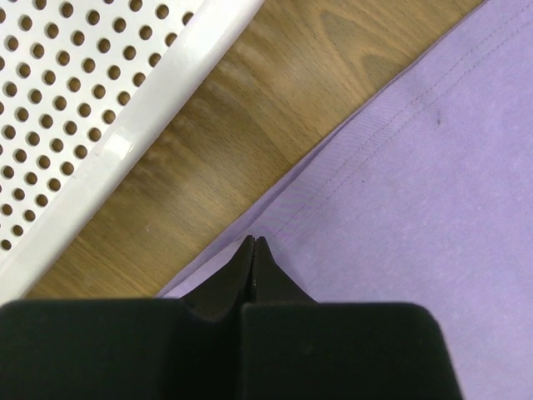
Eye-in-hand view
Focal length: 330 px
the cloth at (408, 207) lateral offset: right 7.9 centimetres
